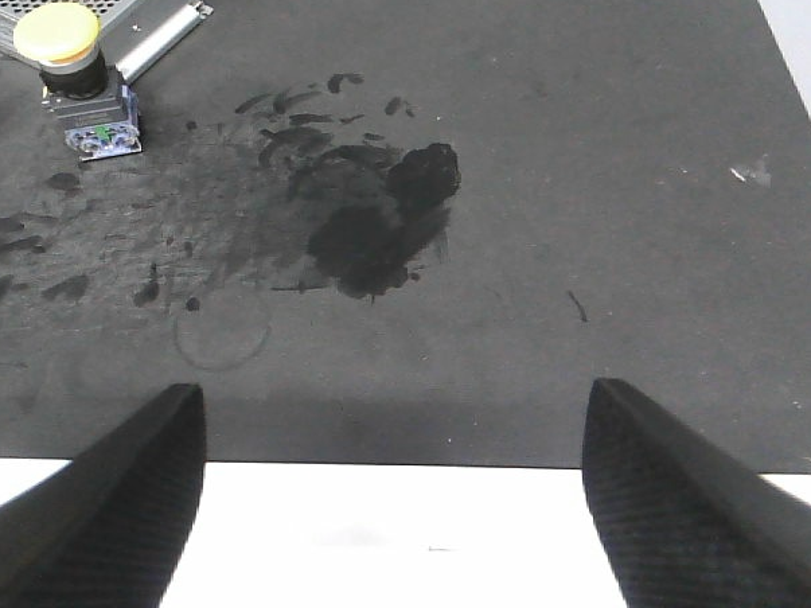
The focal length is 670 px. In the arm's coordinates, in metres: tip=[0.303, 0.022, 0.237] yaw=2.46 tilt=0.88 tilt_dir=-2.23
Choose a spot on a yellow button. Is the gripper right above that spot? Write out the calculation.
Yellow button: pixel (57, 32)
Spot straight below the gripper: (395, 535)
Gap right in the image ≈ -0.160 m
Gap up in the image ≈ 0.214 m
Image right, in the arm's axes = (cos(yaw), sin(yaw)) = (cos(2.46), sin(2.46)) = (-0.777, 0.630)
Image up, in the arm's axes = (-sin(yaw), cos(yaw)) = (-0.630, -0.777)
Move = gap right × image right + gap up × image up = -0.160 × (-0.777, 0.630) + 0.214 × (-0.630, -0.777) = (-0.010, -0.267) m
Goal = tip + move = (0.303, 0.022) + (-0.010, -0.267) = (0.293, -0.245) m
Distance to move = √((-0.010)² + (-0.267)²) = 0.267 m
Lined up (within 0.02 m)? 0.267 ≥ 0.02, so no
